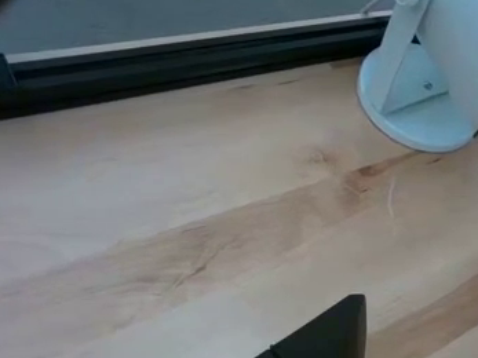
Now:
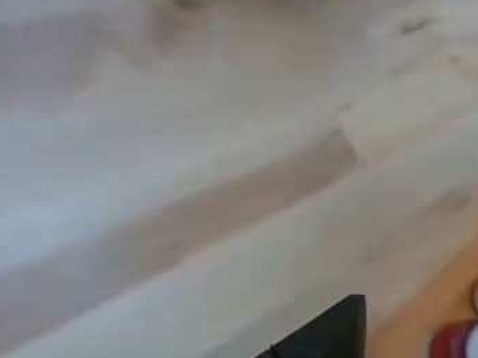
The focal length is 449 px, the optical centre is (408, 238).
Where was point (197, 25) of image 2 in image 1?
[375, 188]
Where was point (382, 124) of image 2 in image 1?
out of view
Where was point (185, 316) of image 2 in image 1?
out of view
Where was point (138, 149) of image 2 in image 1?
[331, 294]
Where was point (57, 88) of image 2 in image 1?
[278, 250]
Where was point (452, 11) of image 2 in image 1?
out of view
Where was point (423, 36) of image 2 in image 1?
out of view
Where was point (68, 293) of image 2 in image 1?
out of view
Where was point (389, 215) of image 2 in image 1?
out of view
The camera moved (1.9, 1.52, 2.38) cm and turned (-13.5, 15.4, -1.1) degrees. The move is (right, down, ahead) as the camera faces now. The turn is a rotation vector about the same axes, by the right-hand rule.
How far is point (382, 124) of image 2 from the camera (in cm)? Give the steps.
In image 1: out of view, so can't triangulate
Estimated depth ~ 31.1 cm
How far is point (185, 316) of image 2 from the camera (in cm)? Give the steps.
In image 1: out of view, so can't triangulate
Estimated depth ~ 21.3 cm
